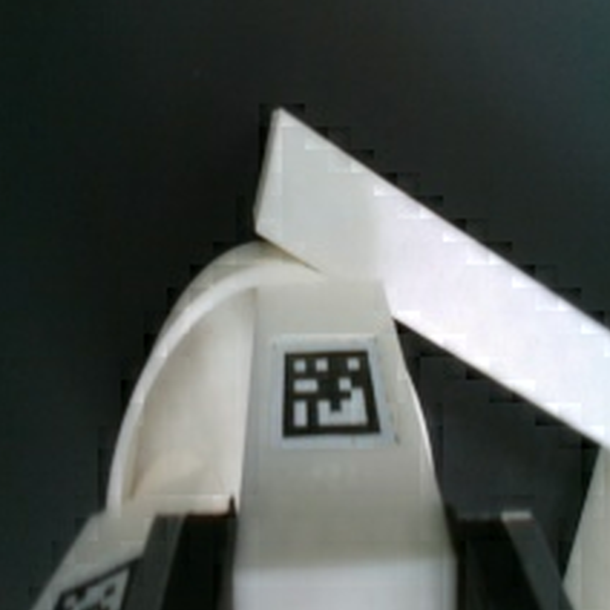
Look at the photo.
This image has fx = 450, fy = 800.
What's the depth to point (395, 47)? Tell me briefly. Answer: Point (395, 47) has a depth from the camera of 15.5 cm.
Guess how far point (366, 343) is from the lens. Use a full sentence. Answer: The distance from the camera to point (366, 343) comes out to 9.5 cm.
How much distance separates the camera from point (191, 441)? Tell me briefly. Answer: The z-distance from the camera to point (191, 441) is 15.2 cm.
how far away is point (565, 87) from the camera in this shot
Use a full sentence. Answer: Relative to the camera, point (565, 87) sits at a depth of 16.4 cm.
